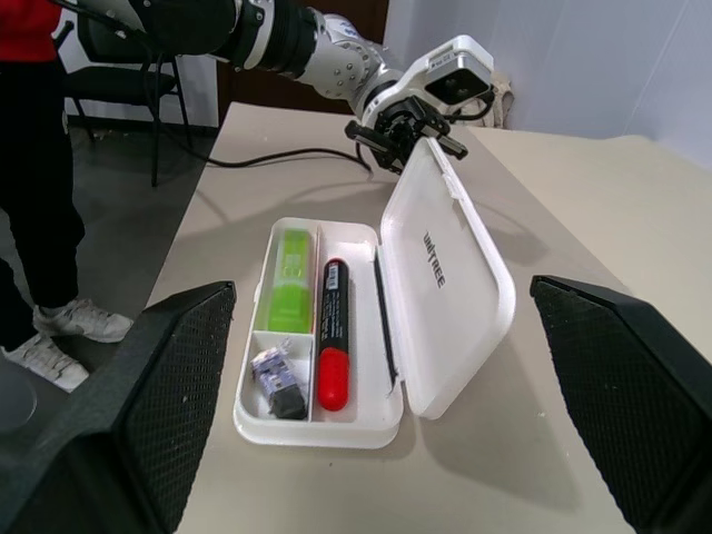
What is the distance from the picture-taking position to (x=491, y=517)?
0.200m

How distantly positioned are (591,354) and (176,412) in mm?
72

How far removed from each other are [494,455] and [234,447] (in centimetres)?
13.3

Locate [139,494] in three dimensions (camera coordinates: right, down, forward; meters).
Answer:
(-0.029, 0.031, 0.060)

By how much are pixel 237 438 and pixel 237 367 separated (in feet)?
0.150

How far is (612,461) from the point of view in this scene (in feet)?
0.236

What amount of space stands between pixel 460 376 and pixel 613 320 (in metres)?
0.132

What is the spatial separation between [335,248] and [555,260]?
7.94 inches

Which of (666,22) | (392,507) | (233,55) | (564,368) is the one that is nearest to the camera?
(564,368)

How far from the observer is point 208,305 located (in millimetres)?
85

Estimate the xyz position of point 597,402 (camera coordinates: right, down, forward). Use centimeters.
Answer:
(4.3, 2.4, 7.6)

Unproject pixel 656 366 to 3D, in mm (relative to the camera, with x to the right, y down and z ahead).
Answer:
(45, 14, 63)

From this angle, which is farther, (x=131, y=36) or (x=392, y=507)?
(x=131, y=36)

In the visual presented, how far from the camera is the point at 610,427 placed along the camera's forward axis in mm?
73

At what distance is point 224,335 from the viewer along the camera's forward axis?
0.311 ft

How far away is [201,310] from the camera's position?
8.2 cm

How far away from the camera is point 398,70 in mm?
399

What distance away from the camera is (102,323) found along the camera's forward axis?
1.039 metres

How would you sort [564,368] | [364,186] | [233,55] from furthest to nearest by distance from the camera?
1. [364,186]
2. [233,55]
3. [564,368]

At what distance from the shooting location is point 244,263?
0.334m

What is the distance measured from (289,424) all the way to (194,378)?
0.148m

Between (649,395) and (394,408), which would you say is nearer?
(649,395)

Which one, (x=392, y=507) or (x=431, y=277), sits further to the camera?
(x=431, y=277)
